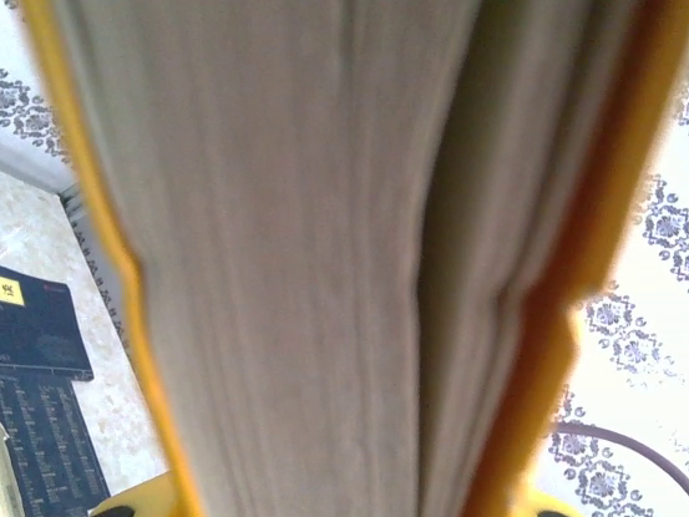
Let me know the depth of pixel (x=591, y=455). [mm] ~643 mm.
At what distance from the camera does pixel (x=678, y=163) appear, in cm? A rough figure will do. ~71 cm.
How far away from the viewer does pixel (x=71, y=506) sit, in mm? ~421 mm.
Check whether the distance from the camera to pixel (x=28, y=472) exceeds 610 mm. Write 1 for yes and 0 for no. 0
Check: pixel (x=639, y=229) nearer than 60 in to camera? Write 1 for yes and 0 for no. 1
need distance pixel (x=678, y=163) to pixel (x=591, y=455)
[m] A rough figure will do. ~0.43 m.
